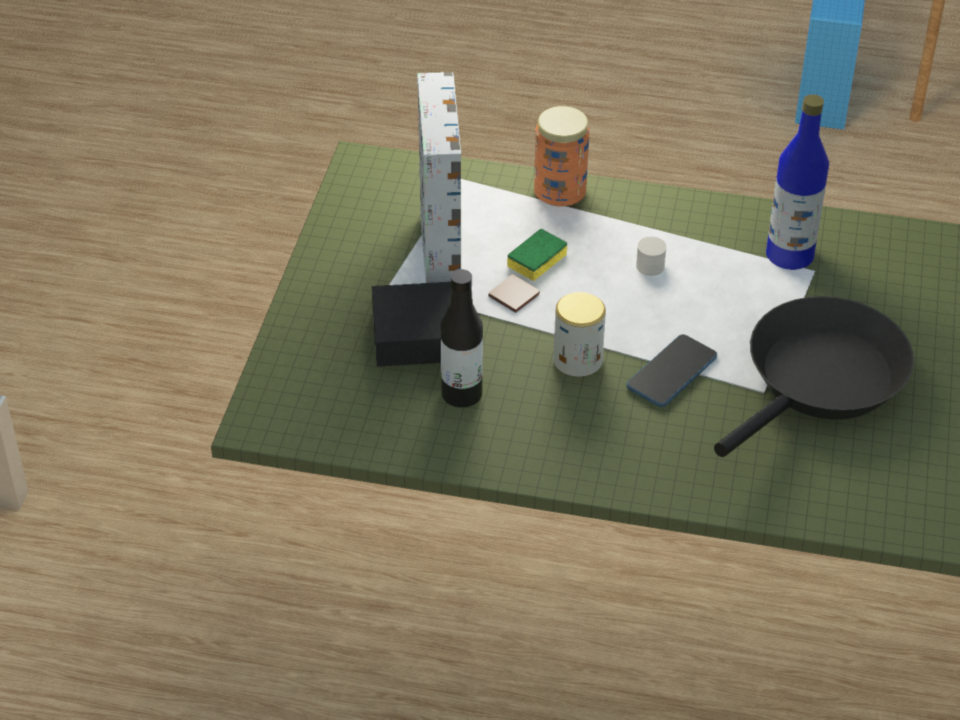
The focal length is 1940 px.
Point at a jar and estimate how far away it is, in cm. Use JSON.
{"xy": [561, 156], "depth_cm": 307.5}
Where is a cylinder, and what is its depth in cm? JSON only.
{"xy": [651, 256], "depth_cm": 300.7}
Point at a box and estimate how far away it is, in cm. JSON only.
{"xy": [409, 322], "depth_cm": 288.3}
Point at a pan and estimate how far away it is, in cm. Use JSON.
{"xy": [824, 362], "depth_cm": 289.3}
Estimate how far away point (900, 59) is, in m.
4.887
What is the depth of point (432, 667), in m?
3.537
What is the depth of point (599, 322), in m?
2.811
